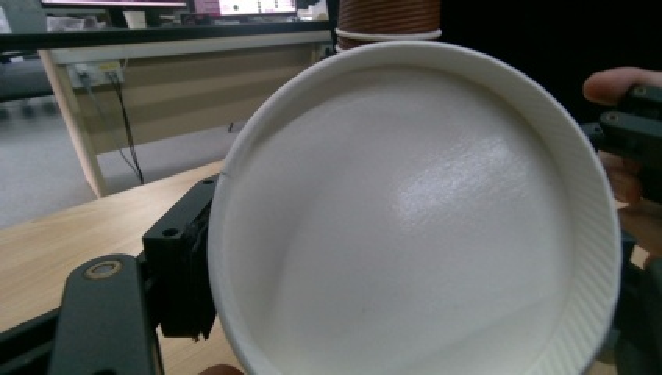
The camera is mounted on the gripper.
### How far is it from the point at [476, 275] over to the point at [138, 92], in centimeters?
It comes to 157.7 cm.

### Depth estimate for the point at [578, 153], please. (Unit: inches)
3.4 in.

